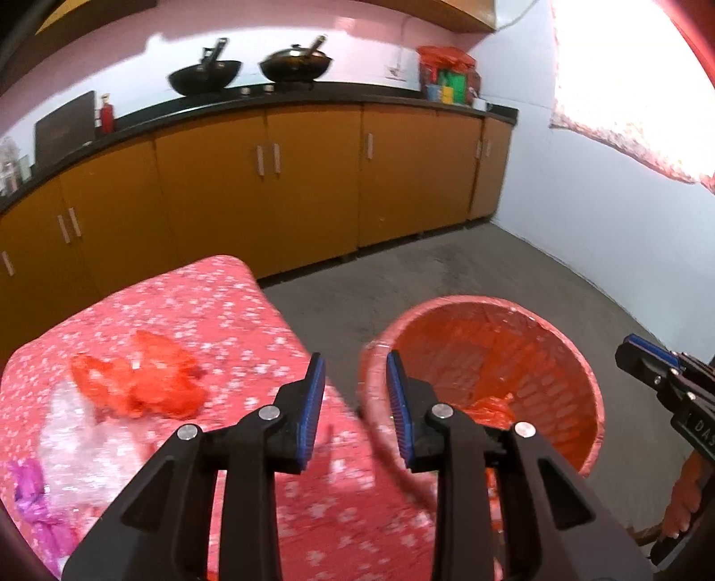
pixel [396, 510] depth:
150mm.
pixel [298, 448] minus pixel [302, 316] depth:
-965mm.
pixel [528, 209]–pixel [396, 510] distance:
1890mm.
